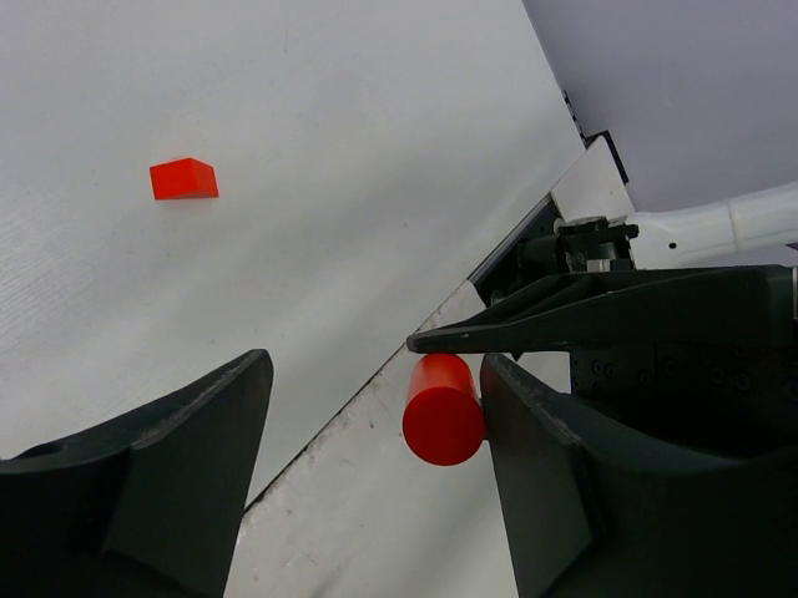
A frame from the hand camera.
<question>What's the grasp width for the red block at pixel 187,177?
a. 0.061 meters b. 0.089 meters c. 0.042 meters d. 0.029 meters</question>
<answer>d. 0.029 meters</answer>
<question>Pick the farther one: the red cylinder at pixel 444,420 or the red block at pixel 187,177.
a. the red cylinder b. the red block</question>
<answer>b. the red block</answer>
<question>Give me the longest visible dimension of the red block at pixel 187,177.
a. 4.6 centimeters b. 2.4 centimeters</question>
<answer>a. 4.6 centimeters</answer>
